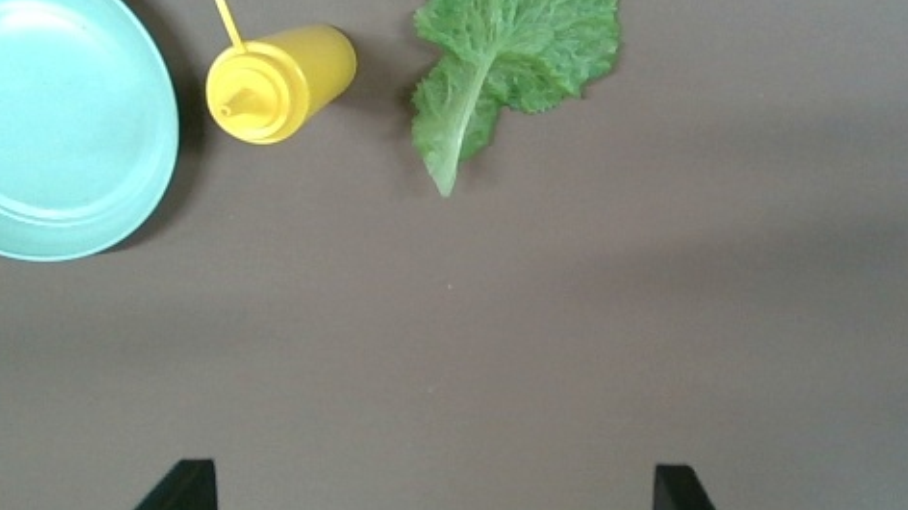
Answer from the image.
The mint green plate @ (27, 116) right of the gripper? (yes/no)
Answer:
No
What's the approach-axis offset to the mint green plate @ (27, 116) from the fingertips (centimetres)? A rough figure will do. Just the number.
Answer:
33
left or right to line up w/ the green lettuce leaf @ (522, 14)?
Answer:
right
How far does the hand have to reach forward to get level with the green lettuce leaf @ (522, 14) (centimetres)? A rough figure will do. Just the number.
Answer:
30
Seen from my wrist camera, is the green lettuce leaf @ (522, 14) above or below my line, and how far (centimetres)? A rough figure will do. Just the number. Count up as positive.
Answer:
+14
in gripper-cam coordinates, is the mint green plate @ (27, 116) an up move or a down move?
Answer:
up
